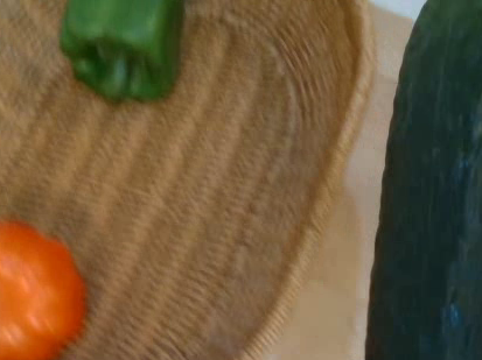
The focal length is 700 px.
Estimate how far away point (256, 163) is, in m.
0.441
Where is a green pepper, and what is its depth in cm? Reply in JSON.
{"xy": [123, 44], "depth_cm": 40.2}
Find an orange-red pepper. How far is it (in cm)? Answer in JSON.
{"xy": [4, 294], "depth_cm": 37.1}
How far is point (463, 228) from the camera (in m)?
0.157
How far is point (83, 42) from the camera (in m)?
0.403
